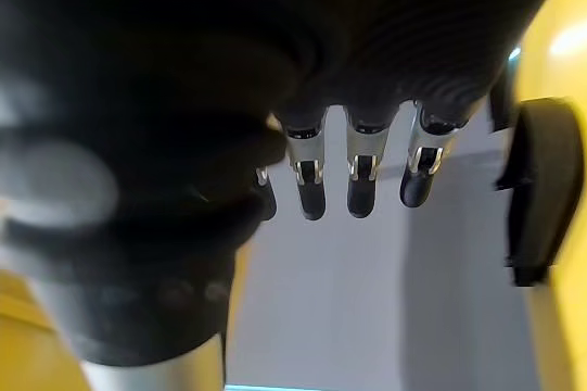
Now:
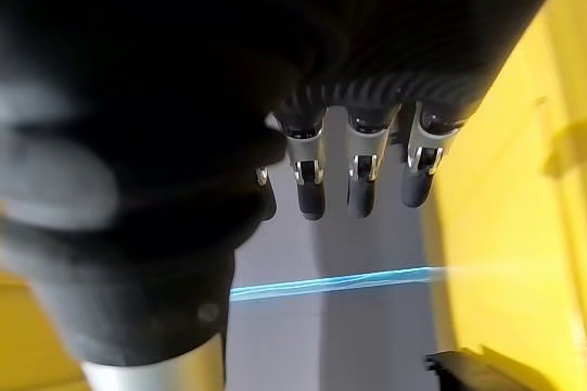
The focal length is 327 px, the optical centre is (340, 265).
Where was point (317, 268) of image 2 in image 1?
[405, 385]
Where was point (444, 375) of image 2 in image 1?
out of view
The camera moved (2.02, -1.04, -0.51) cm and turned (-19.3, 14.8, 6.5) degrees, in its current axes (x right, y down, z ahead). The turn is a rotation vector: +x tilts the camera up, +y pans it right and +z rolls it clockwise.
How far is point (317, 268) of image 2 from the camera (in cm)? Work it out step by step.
Same point in image 1: (405, 385)
Lens distortion: small
Without the rotation = (405, 385) rotated by (19.3, -14.8, -6.5) degrees = (324, 266)
Parallax in x = 324 - 317 = 7 px, too small to triangulate
Depth by eye: about 94.2 cm
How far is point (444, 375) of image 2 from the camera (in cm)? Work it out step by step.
Same point in image 1: out of view, so can't triangulate
Depth by eye: about 29.6 cm
